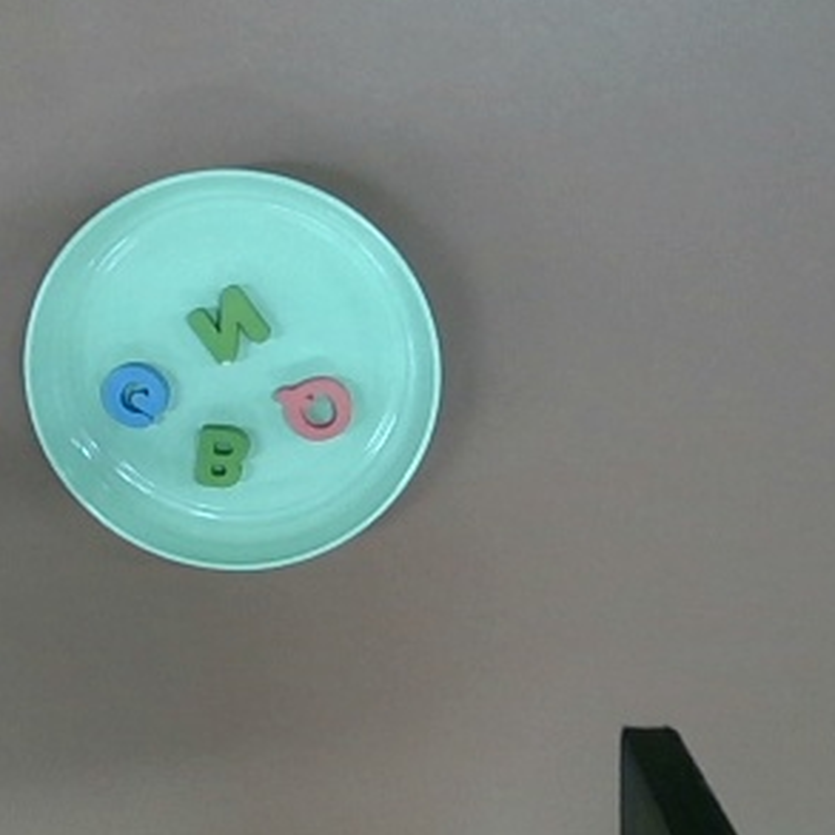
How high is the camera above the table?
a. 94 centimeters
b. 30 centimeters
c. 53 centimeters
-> c. 53 centimeters
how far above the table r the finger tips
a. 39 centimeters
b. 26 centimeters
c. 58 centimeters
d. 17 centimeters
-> a. 39 centimeters
